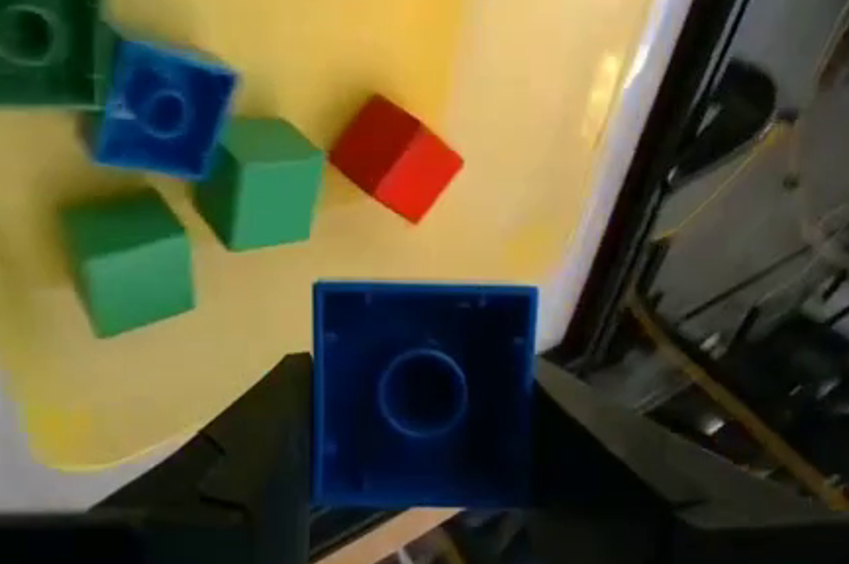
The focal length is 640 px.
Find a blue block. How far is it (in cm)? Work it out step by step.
Position in the image: (422, 343)
Edge pixels: (422, 503), (425, 284)
Span in the image = sqrt((425 - 422)^2 + (503 - 284)^2) = 219 px
Physical span: about 3.1 cm
Depth = focal length * physical span / span in the image = 640 * 3.1 / 219 = 9.1 cm
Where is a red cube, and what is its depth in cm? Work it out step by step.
Position in the image: (391, 155)
Edge pixels: (352, 123), (439, 193)
Span in the image = sqrt((439 - 352)^2 + (193 - 123)^2) = 112 px
Physical span: about 4.0 cm
Depth = focal length * physical span / span in the image = 640 * 4.0 / 112 = 22.9 cm
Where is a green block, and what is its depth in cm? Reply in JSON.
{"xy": [255, 196], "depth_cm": 18.8}
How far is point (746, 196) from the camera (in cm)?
301.4
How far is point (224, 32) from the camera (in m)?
0.190
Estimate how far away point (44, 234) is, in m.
0.195
